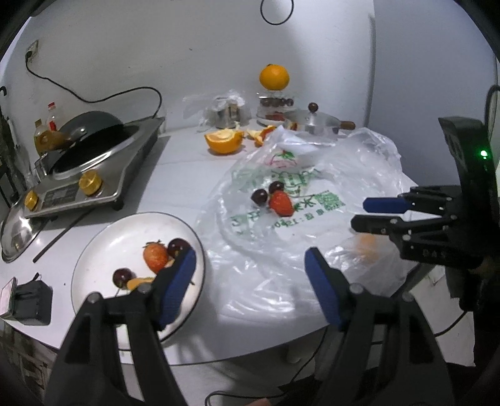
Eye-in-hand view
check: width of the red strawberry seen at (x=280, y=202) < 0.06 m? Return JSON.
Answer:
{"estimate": true}
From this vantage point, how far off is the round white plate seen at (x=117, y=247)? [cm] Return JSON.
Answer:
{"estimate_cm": 21.8}
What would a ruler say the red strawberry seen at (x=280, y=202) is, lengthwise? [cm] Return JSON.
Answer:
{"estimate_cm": 4.1}
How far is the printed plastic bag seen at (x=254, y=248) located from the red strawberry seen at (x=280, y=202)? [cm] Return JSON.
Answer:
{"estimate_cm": 7.8}
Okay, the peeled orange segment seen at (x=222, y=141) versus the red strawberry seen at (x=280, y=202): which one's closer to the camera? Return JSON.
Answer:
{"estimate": "red strawberry"}
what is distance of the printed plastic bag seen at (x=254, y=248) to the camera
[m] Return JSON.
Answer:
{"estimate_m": 0.231}
